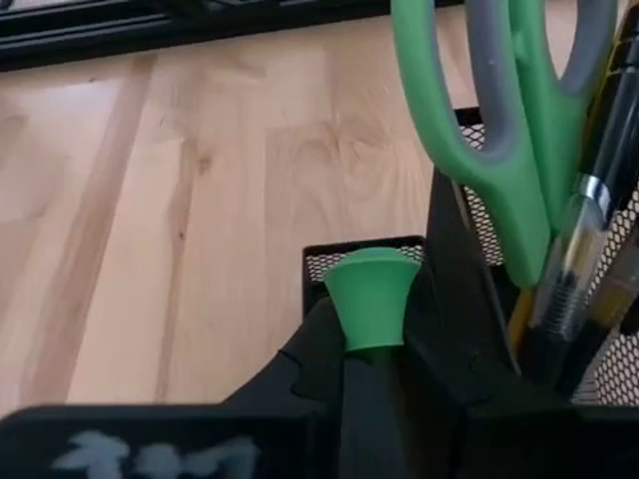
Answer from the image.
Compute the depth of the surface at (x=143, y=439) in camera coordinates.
The camera is 3.5 cm from the surface at (x=143, y=439).
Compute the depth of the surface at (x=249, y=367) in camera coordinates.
The camera is 19.7 cm from the surface at (x=249, y=367).
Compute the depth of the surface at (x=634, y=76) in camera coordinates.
The camera is 9.3 cm from the surface at (x=634, y=76).
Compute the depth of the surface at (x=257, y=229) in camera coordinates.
The camera is 24.4 cm from the surface at (x=257, y=229).
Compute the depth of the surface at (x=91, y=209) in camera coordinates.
The camera is 26.8 cm from the surface at (x=91, y=209).
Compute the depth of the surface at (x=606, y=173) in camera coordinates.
The camera is 9.2 cm from the surface at (x=606, y=173).
